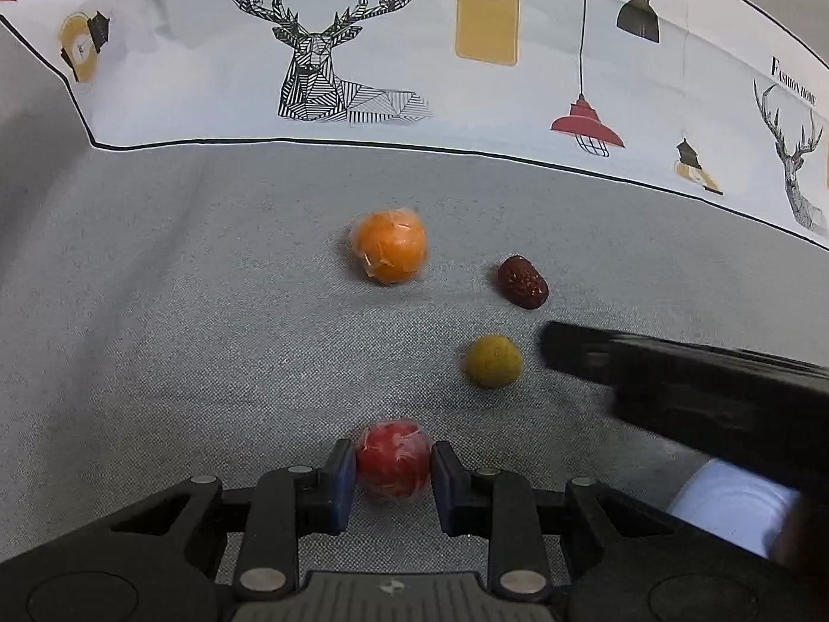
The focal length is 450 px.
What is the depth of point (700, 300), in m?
0.270
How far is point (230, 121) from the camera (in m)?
0.300
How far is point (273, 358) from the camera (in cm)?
20.5
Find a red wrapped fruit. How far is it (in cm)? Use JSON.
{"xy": [394, 464], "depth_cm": 14.8}
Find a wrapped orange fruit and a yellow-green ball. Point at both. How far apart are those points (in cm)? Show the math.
Wrapped orange fruit: pixel (390, 245), depth ≈ 21.8 cm
Yellow-green ball: pixel (493, 361), depth ≈ 20.7 cm
Offset in the image plane ≈ 7.5 cm
Depth offset = 21.8 - 20.7 = 1.1 cm
Total distance = √(offset in the image plane² + depth offset²) = √(7.5² + 1.1²) = 7.6 cm
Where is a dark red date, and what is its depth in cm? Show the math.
Position in the image: (522, 283)
Edge pixels: (502, 262), (540, 306)
Size in the image = √((540 - 502)² + (306 - 262)²) = 58 px
Actual size ≈ 3.3 cm
Distance = focal length × actual size / size in the image = 450 × 3.3 / 58 = 25.6 cm
